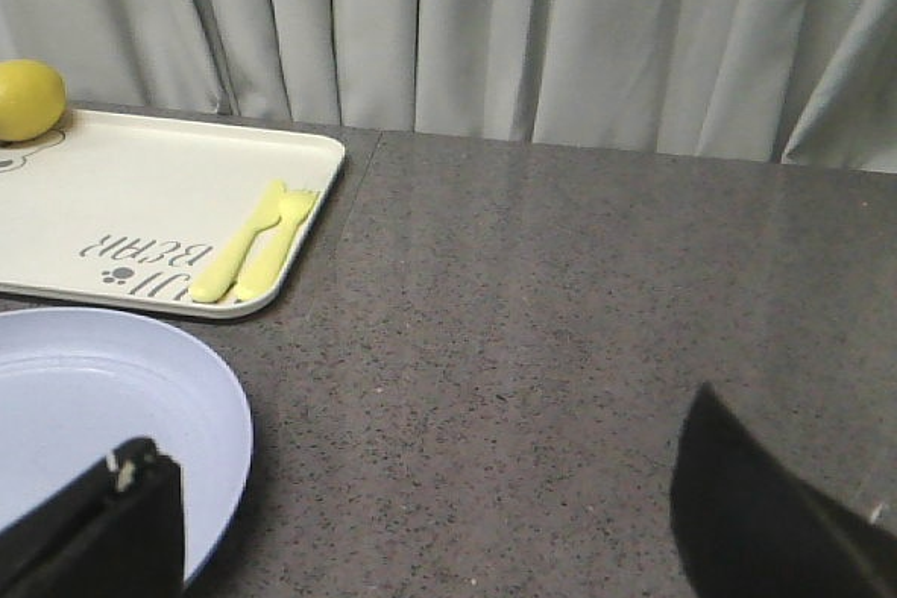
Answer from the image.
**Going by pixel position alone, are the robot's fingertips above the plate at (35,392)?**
no

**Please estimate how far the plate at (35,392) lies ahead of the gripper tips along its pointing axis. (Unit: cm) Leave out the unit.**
24.6

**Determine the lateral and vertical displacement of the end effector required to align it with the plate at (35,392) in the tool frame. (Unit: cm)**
left 19.7, then down 12.1

